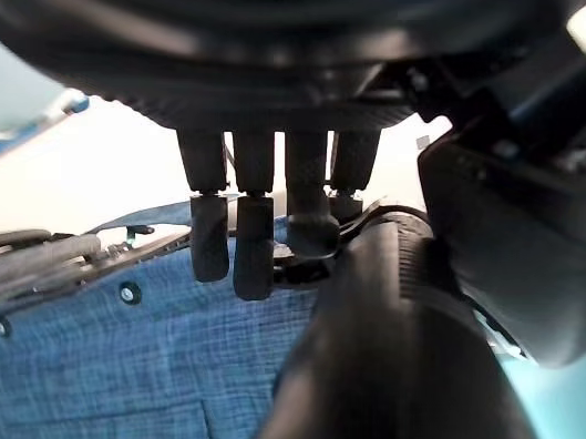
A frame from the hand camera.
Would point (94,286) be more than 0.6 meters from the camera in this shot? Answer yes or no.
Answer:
no
